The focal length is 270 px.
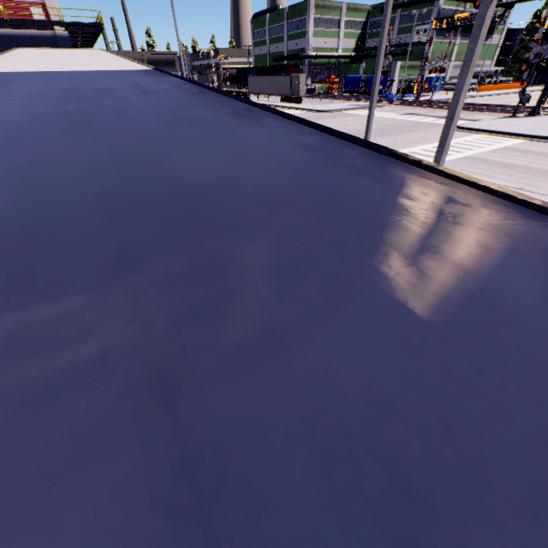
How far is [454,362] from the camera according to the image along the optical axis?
1.65 feet

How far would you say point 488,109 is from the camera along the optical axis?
28953 millimetres

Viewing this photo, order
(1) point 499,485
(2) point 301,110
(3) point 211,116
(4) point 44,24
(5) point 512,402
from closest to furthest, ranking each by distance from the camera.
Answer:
(1) point 499,485
(5) point 512,402
(3) point 211,116
(4) point 44,24
(2) point 301,110

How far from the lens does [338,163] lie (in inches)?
51.7

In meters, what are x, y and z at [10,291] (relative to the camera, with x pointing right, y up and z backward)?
(-0.59, -0.04, -0.62)

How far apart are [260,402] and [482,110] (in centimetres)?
3839

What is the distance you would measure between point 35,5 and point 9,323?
135 feet

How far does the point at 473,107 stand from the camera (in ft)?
98.3

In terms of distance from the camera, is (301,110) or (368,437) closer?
(368,437)

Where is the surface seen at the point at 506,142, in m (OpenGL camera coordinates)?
(14.25, 8.06, -16.80)

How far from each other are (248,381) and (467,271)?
622mm

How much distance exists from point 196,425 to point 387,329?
1.30 feet

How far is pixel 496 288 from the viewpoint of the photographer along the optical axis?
661 millimetres

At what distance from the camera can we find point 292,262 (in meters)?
0.72

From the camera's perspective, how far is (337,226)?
0.87 meters

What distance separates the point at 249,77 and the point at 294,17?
19.9 m

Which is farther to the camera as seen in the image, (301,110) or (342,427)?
(301,110)

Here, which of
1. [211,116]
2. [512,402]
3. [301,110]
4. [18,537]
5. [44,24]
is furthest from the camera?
[301,110]

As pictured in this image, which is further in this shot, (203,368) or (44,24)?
(44,24)

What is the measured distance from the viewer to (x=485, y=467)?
0.38 meters

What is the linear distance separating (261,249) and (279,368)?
36 cm

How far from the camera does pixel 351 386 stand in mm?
464

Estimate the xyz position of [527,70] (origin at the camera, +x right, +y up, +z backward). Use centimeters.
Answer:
(2027, 1629, -2195)
